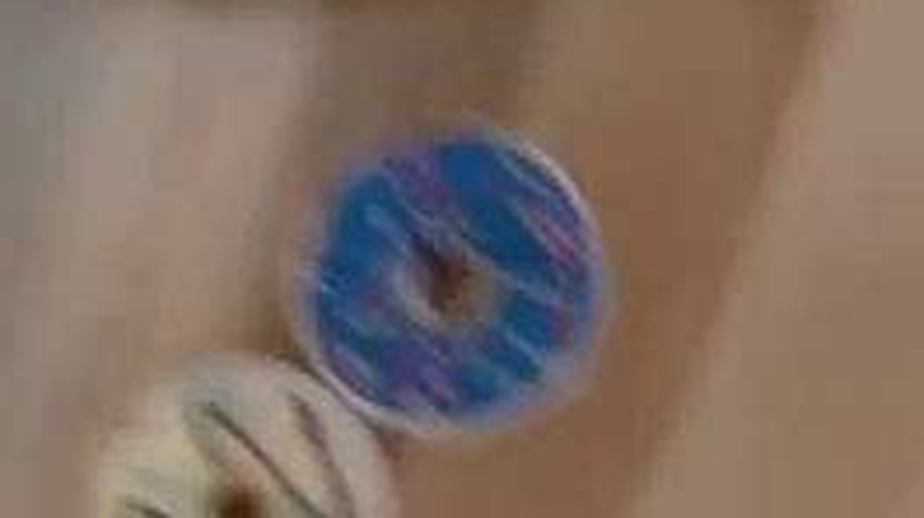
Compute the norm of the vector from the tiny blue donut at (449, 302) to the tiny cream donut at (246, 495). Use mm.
~52 mm
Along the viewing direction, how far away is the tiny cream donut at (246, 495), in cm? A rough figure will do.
~19 cm
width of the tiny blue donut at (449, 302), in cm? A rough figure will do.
~5 cm
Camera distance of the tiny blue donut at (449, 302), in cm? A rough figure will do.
~18 cm
